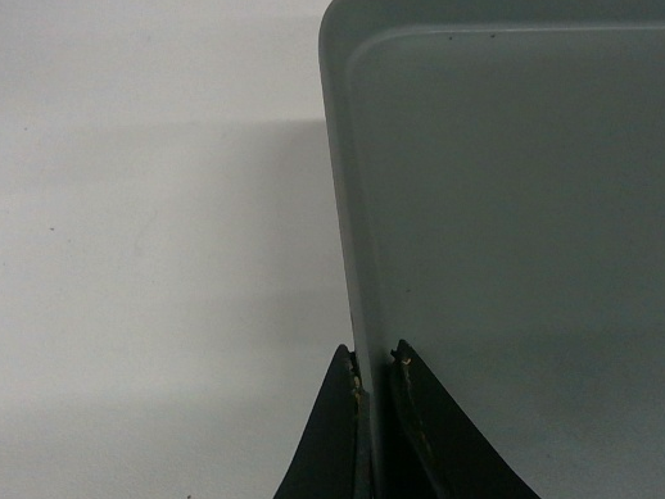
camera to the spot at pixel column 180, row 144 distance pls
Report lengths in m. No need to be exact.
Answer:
0.21 meters
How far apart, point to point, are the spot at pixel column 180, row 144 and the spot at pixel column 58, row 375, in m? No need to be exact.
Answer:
0.10 meters
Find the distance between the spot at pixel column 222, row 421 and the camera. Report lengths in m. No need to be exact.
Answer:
0.15 meters
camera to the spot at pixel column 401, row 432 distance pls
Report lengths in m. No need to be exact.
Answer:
0.08 meters
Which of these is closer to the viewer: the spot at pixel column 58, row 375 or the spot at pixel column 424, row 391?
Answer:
the spot at pixel column 424, row 391
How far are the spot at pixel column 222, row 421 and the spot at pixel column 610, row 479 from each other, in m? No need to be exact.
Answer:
0.10 meters
